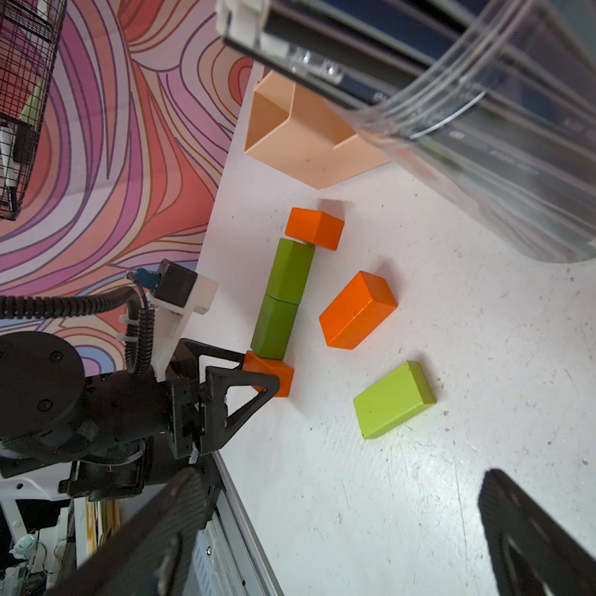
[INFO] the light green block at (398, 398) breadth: 0.032 m.
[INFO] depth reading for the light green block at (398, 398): 0.232 m.
